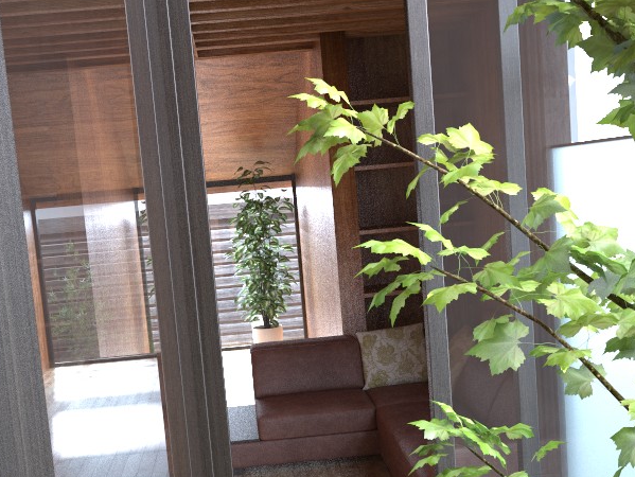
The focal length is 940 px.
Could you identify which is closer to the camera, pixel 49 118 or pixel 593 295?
pixel 49 118

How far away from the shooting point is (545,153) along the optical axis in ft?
7.53

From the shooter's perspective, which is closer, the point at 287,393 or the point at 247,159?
the point at 287,393

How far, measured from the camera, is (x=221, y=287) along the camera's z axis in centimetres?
858

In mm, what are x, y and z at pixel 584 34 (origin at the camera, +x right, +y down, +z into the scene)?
(630, -479, 2289)

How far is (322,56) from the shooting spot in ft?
18.2

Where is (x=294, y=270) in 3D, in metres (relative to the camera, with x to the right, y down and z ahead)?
(-0.22, 0.30, 8.63)

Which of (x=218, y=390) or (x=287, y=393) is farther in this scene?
(x=287, y=393)

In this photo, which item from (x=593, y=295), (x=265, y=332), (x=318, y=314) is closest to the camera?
(x=593, y=295)

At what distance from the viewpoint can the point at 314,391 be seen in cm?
521

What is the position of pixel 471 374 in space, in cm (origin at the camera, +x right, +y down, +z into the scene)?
(38, 34, 231)

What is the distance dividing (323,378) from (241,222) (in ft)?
9.43

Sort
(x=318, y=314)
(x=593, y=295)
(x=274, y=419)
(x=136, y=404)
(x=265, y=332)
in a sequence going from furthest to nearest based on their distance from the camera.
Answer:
(x=265, y=332) > (x=318, y=314) > (x=274, y=419) > (x=593, y=295) > (x=136, y=404)

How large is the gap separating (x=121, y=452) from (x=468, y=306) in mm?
1529

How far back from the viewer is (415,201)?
19.9 feet

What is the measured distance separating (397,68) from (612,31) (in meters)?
4.74

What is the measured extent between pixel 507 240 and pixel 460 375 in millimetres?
349

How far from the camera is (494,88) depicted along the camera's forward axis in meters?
2.28

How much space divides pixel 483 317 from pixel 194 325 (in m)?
0.71

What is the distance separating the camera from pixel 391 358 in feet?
17.2

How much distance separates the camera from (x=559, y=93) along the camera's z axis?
7.52ft

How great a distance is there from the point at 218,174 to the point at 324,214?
2.51 metres

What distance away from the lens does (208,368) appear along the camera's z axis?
222cm
